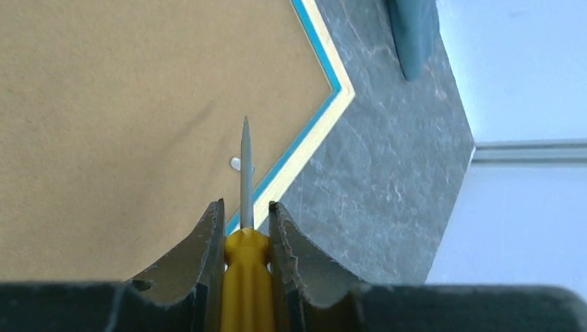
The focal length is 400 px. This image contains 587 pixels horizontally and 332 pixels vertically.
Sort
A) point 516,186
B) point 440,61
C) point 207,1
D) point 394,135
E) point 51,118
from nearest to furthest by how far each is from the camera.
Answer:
point 51,118, point 207,1, point 394,135, point 440,61, point 516,186

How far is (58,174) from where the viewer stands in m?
0.179

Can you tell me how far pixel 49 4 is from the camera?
17.7cm

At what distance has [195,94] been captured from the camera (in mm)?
236

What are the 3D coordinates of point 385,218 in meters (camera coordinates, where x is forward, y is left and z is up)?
(0.432, -0.095, -0.055)

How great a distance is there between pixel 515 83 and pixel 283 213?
1.828ft

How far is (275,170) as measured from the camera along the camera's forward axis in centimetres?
28.3

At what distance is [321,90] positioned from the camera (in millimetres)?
330

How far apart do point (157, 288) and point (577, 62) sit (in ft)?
1.980

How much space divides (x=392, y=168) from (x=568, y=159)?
0.310 metres

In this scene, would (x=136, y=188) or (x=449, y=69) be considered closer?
(x=136, y=188)

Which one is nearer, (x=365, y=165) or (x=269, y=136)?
(x=269, y=136)

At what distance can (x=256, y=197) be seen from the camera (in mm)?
265

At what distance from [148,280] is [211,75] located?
19.0 centimetres

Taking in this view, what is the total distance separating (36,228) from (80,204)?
22 millimetres

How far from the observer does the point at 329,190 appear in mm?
358

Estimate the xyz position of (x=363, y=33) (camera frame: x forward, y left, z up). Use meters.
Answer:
(0.399, -0.067, 0.130)

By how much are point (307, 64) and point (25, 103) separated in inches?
8.06

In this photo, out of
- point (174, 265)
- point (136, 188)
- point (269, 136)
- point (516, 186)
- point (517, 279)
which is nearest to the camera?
point (174, 265)

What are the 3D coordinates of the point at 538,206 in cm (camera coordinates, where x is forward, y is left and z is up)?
(56.0, -32.3, -5.3)

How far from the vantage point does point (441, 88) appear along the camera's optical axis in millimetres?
543

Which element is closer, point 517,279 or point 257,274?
point 257,274

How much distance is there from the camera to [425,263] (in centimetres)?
50.8
